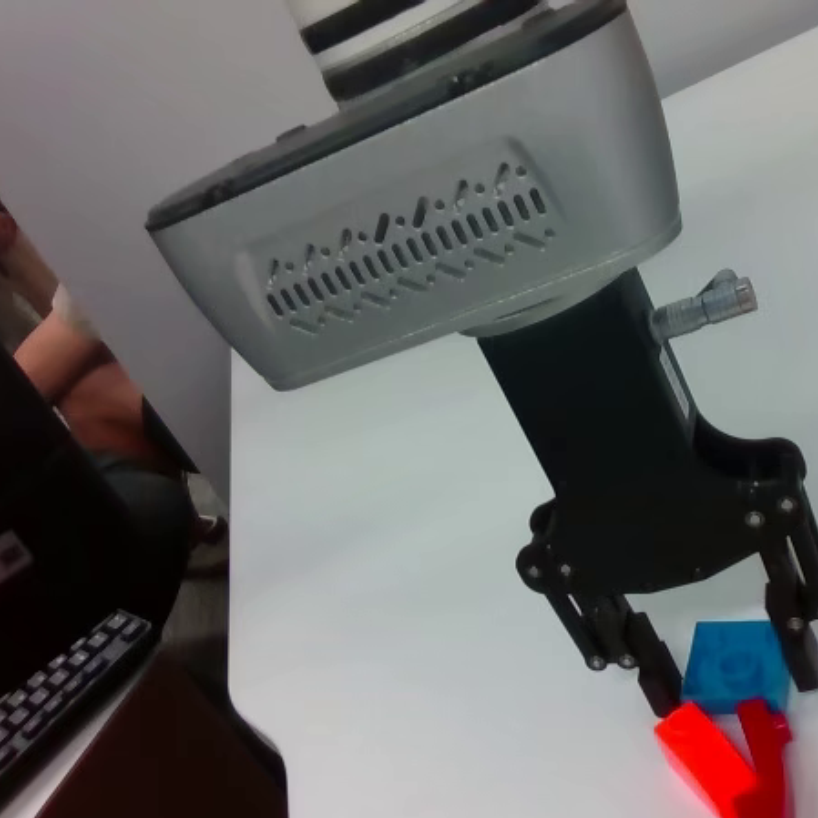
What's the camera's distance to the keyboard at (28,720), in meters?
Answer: 0.789 meters
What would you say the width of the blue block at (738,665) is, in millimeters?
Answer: 32 millimeters
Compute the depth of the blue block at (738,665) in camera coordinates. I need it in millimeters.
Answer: 359 millimeters
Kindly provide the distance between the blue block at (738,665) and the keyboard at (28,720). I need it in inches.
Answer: 24.4 inches
